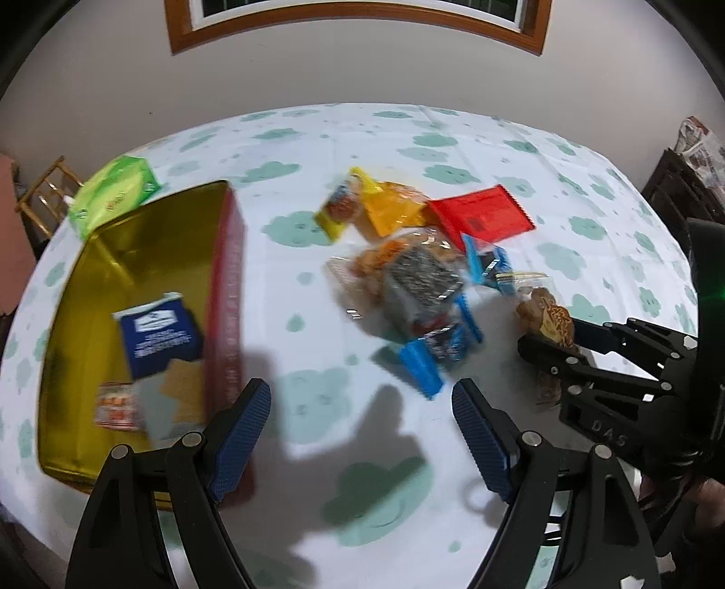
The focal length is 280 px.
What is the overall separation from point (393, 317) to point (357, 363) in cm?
3.6

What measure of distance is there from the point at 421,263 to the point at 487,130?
44.0 cm

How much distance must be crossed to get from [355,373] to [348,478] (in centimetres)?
6.5

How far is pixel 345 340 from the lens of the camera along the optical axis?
18.0 centimetres

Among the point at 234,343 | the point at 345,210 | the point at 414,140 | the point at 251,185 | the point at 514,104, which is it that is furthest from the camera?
the point at 514,104

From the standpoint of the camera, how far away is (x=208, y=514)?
43 mm

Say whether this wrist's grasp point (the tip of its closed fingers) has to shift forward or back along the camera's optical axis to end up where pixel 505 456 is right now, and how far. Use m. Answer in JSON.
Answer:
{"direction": "back", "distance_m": 0.066}

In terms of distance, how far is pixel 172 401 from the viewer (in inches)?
4.90

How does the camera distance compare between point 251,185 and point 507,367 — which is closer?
point 507,367

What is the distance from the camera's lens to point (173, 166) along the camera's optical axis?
12.51 inches

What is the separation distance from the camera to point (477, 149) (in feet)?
1.111

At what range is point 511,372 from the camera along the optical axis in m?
0.168

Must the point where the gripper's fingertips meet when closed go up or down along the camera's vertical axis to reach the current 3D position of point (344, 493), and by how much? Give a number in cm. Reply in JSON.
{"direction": "down", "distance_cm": 6.8}

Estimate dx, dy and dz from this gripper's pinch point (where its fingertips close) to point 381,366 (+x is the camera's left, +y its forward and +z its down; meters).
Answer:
(-0.013, 0.040, 0.002)

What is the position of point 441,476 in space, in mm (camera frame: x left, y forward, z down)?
(-46, 134, 97)

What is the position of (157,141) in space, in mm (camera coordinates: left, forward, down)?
(444, 403, -363)

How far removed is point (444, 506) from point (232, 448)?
123 mm

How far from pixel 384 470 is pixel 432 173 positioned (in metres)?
0.296

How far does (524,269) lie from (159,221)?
34.3 centimetres

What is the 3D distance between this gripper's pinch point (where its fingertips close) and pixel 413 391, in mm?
48

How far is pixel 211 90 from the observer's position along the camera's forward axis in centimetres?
60.6

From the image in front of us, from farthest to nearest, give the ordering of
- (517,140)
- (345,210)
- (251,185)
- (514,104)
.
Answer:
1. (514,104)
2. (517,140)
3. (251,185)
4. (345,210)

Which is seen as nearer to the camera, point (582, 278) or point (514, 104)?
point (582, 278)

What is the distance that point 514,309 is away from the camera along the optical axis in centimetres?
19.5

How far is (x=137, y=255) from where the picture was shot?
217 millimetres

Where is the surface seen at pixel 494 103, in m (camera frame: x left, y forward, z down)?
(-0.461, 0.690, -0.709)

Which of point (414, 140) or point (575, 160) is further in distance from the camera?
point (575, 160)
